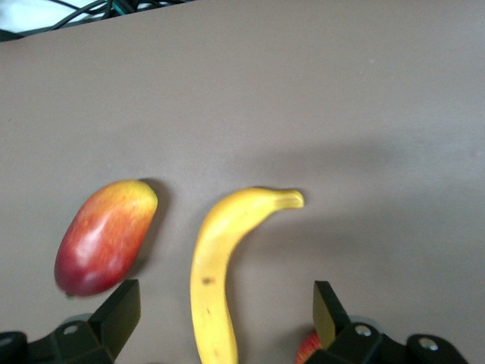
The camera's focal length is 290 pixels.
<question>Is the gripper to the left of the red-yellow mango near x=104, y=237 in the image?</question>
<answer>No.</answer>
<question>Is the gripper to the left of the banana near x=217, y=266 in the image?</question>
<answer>No.</answer>
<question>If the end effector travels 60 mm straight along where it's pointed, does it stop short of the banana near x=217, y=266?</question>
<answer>Yes.</answer>
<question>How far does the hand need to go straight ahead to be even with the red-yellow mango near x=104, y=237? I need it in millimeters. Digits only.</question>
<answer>81</answer>
